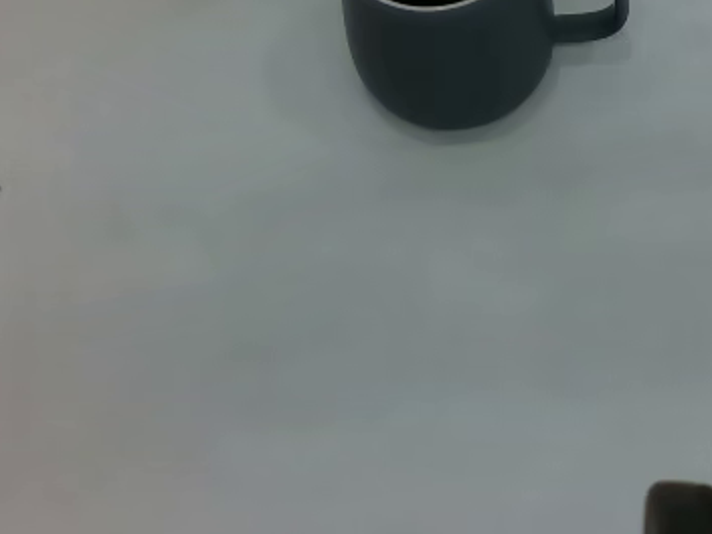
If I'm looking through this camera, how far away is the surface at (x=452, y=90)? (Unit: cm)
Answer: Maybe 53 centimetres.
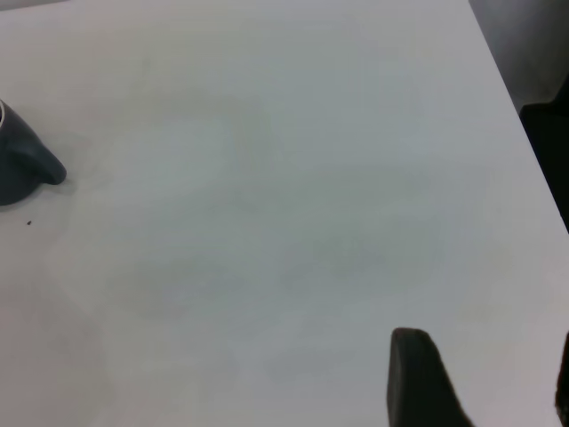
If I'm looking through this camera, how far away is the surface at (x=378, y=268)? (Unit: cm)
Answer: Maybe 51 centimetres.
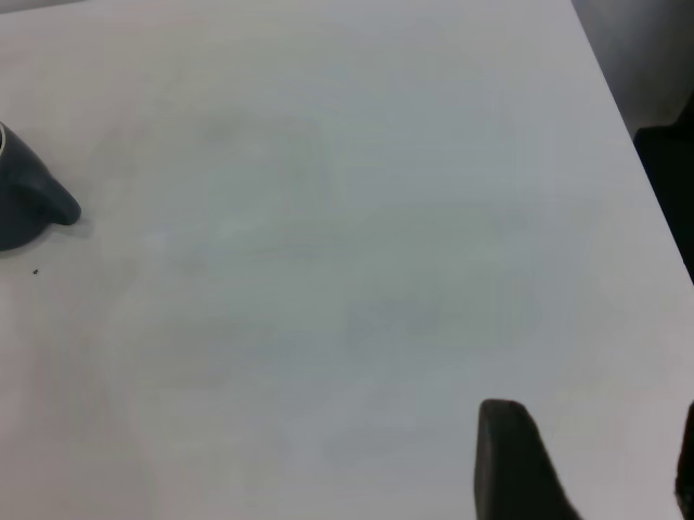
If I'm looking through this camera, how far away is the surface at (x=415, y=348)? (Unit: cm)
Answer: Maybe 50 centimetres.
